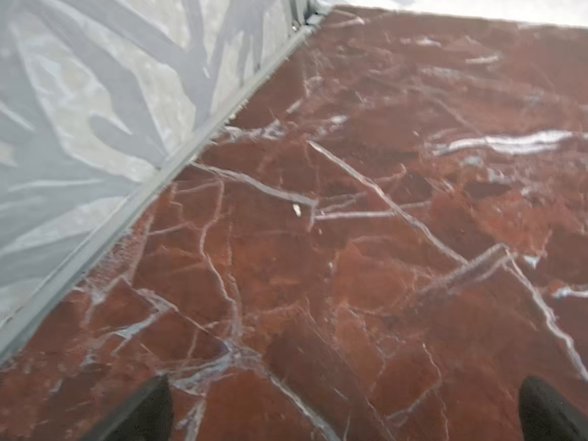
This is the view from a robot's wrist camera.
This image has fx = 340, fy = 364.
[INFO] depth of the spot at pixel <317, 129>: 27 cm.
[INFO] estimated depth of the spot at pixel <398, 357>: 16 cm.
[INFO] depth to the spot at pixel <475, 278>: 17 cm.
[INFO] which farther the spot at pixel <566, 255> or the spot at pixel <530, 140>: The spot at pixel <530, 140>.
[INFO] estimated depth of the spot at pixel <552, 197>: 19 cm.
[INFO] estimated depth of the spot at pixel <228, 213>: 23 cm.
